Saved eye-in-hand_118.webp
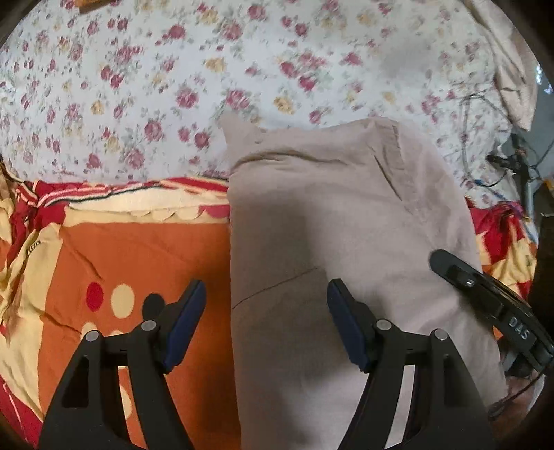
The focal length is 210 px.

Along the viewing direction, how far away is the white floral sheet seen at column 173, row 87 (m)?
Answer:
approx. 0.203 metres
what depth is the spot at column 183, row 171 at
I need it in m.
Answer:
approx. 0.258 metres
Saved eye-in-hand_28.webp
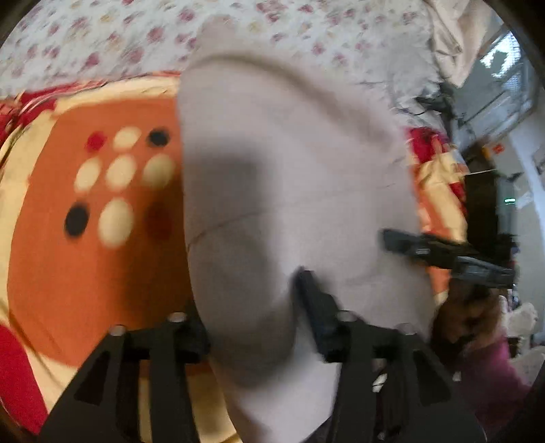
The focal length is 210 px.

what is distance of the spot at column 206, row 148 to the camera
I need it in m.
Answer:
approx. 0.105 metres
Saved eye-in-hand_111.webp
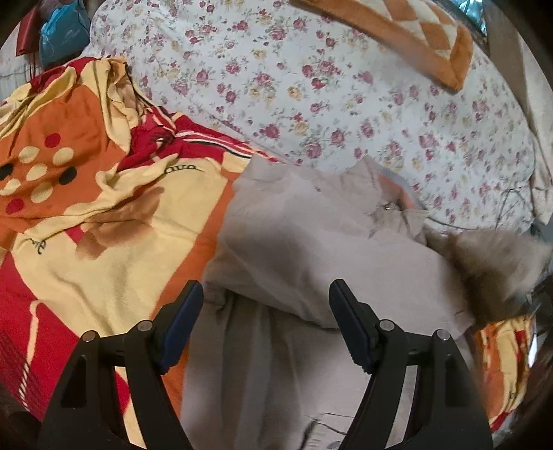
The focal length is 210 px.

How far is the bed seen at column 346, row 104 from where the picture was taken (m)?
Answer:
approx. 0.301 metres
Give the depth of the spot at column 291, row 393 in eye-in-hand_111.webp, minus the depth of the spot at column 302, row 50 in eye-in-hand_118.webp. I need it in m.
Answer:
-0.092 metres
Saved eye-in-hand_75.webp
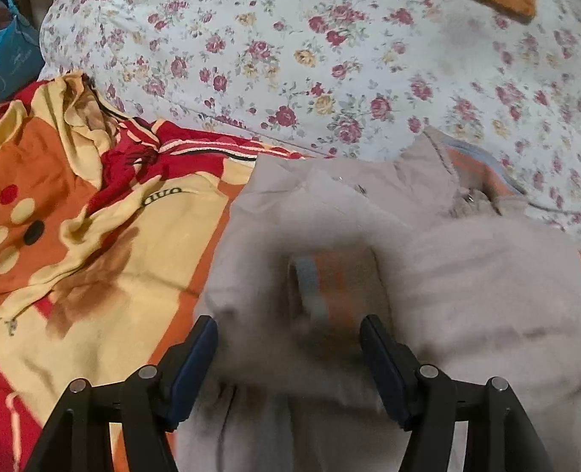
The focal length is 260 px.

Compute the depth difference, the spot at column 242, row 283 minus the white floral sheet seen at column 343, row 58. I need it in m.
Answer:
approx. -0.105 metres
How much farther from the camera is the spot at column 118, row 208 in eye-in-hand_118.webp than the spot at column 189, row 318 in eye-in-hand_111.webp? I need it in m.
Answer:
0.147 metres
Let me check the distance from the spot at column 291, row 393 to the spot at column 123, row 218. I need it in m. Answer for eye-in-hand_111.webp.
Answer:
approx. 0.216 metres
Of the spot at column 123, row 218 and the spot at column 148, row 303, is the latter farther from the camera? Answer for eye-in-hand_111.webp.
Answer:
no
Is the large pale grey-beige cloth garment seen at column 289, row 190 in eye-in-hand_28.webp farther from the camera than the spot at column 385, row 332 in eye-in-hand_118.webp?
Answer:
yes
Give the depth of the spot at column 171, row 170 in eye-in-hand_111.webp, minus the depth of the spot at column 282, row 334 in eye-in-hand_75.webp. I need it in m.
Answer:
0.127 metres
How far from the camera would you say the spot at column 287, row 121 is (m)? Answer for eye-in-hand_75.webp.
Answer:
approx. 0.285 metres
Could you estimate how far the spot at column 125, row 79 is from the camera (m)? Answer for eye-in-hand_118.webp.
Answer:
approx. 0.183 metres
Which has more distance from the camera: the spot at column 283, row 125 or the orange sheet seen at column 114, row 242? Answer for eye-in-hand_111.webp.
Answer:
the spot at column 283, row 125
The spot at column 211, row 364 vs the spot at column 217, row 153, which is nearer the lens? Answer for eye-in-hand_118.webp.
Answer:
the spot at column 211, row 364
